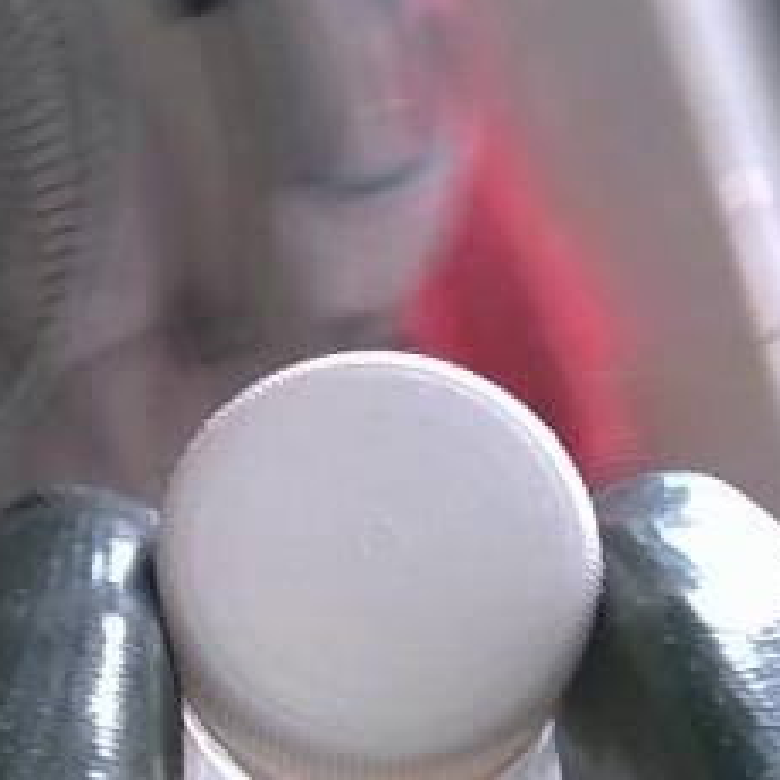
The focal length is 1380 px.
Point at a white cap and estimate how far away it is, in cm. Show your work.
Position in the image: (379, 563)
Opposite edges: (161, 584), (597, 584)
Size in pixels = 597 - 161 = 436 px
Real size ≈ 2.8 cm
Depth = focal length · real size / size in pixels = 1380 · 2.8 / 436 = 8.9 cm
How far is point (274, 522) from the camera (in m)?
0.091
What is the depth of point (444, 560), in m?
0.089
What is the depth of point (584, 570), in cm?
8.9
